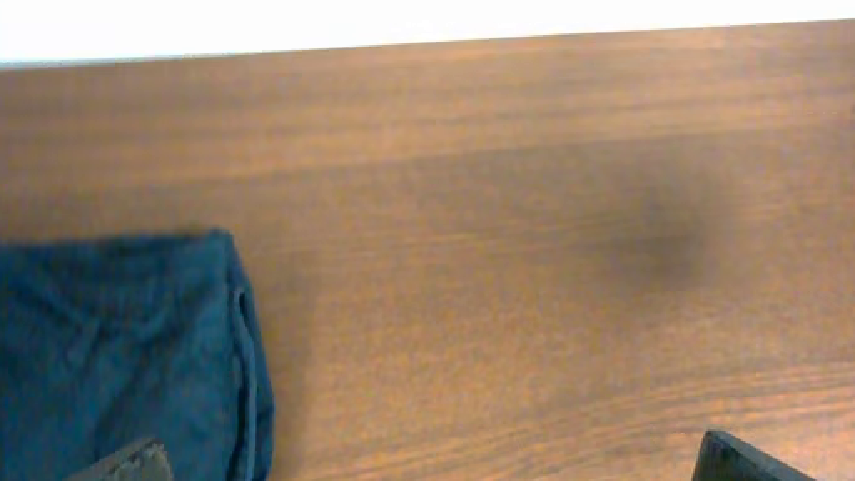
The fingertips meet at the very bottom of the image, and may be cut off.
**How far left/right must the TCP travel to sit in line with the shorts at column 69, row 386 (centimetres)?**
That's 22 cm left.

**Along the approach axis, how far is the shorts at column 69, row 386 ahead of the jaws (centimetres)?**
19 cm or so.

